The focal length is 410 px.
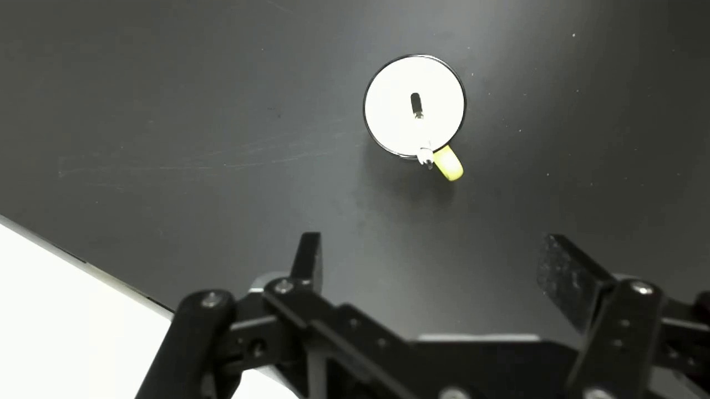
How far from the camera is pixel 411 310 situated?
468 millimetres

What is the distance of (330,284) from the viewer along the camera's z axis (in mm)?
480

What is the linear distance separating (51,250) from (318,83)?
16.21 inches

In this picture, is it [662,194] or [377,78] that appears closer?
[377,78]

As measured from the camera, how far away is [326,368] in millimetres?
98

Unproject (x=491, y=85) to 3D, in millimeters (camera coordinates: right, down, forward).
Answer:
(148, -128, 448)

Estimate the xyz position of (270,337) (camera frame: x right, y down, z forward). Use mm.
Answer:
(-24, 38, 114)

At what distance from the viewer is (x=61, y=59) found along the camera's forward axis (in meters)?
0.521

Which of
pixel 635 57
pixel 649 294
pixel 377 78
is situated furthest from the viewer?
pixel 635 57

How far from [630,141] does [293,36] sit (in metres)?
0.390

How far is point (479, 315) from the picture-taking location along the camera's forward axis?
457 millimetres

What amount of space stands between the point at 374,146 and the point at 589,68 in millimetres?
243

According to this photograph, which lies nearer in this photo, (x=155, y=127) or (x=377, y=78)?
(x=377, y=78)

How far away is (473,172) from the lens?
0.453 meters

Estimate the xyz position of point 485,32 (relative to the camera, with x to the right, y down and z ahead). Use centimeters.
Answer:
(14.1, -18.6, 44.8)

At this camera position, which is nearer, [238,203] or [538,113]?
[538,113]

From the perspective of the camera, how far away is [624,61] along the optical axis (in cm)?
42.9

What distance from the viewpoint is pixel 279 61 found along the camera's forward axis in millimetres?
481

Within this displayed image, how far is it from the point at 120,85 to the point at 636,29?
59.6 centimetres

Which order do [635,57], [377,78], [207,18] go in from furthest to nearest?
1. [207,18]
2. [635,57]
3. [377,78]

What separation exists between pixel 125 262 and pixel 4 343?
213mm

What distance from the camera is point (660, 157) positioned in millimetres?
426

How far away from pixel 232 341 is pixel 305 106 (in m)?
0.400
